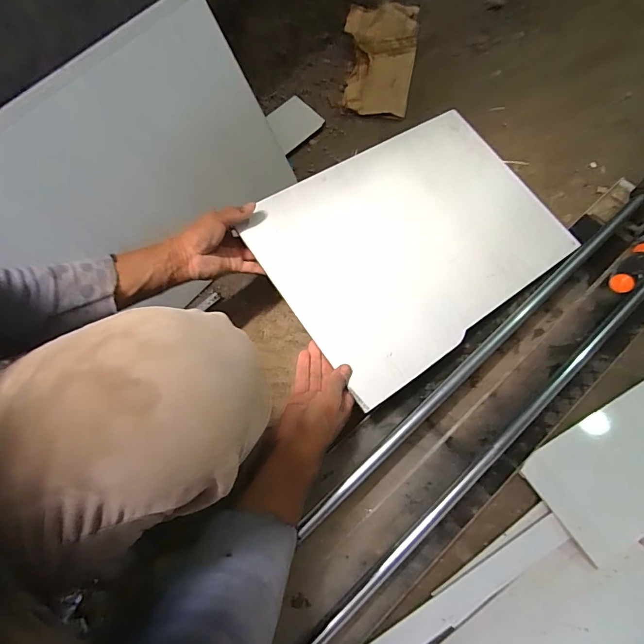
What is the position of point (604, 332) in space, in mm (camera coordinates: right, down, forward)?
(415, 15, 569)

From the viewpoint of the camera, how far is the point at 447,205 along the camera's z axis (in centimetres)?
67.6

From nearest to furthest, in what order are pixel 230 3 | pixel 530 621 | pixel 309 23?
pixel 530 621 < pixel 230 3 < pixel 309 23

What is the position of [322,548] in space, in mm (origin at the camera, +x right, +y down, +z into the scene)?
(0, 312, 534)

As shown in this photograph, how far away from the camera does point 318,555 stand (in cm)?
53.1

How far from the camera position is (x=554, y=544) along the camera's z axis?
0.538 metres

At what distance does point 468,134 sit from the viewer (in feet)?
2.403

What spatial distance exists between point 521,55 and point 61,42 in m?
1.012

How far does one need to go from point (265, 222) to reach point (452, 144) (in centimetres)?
39.0

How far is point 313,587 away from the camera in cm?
51.6

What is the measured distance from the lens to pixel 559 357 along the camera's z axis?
0.624 m

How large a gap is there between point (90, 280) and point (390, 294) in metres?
0.408

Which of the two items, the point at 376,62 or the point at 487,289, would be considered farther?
the point at 376,62

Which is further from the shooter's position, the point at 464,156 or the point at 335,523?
the point at 464,156

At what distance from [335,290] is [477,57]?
80.1cm

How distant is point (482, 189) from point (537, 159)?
247mm

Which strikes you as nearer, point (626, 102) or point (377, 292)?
point (377, 292)

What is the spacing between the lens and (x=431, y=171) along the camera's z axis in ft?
2.260

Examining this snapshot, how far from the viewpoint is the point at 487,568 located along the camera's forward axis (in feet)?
1.768

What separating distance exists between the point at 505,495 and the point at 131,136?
78.4 centimetres

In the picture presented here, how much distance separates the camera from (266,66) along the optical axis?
816 mm

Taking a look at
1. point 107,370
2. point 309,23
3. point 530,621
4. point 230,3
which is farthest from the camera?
point 309,23

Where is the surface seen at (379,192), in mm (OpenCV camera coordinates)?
(98, -223, 666)
